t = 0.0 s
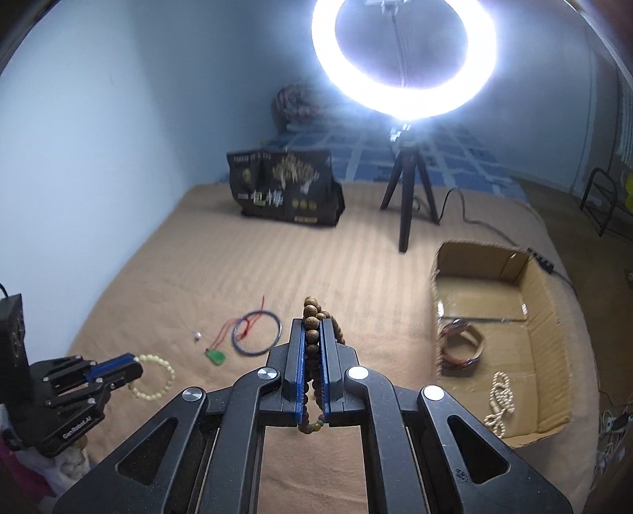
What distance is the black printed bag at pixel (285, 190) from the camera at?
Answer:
45.5 centimetres
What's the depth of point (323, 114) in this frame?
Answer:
97.5 centimetres
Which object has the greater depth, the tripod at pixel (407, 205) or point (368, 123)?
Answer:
point (368, 123)
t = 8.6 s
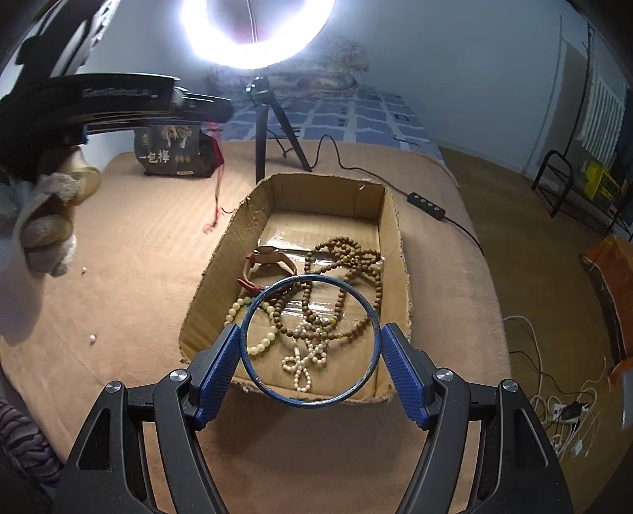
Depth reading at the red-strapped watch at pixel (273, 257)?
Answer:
27.4 centimetres
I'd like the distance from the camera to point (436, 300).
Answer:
26.0 centimetres
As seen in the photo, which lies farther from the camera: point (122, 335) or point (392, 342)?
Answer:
point (122, 335)
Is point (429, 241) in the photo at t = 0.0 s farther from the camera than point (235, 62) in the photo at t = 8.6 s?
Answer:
yes
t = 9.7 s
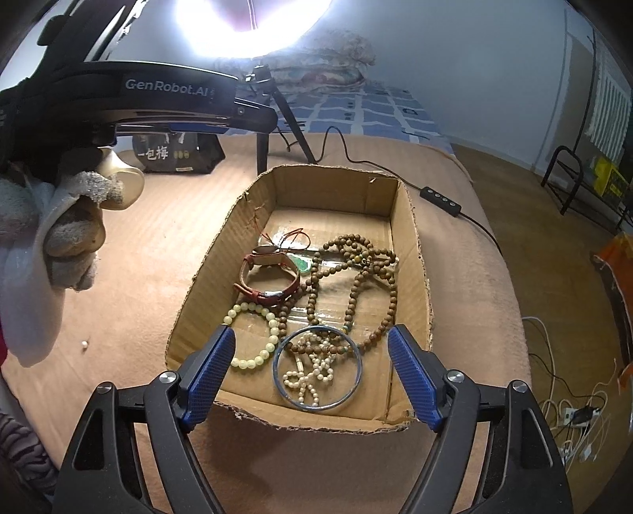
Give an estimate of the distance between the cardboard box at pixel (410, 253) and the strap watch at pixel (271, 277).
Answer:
14.0 centimetres
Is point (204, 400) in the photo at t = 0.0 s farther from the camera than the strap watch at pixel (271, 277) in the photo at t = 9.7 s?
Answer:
no
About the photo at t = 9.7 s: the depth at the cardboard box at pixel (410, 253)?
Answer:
21.0 centimetres
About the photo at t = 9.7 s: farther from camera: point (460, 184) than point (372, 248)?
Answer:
yes
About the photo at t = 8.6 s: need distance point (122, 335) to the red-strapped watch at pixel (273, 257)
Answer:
21.8 centimetres
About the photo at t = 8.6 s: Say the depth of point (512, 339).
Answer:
52.4 centimetres
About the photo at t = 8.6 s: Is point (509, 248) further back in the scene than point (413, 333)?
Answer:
yes
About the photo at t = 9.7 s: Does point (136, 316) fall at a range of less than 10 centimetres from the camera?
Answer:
no
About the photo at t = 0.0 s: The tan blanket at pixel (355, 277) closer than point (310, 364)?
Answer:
no
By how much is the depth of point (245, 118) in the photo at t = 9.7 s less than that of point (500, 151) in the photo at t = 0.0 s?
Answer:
103.3 centimetres
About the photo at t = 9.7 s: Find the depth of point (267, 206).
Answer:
29.7 centimetres
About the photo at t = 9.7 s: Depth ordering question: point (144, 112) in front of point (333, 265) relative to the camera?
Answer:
yes
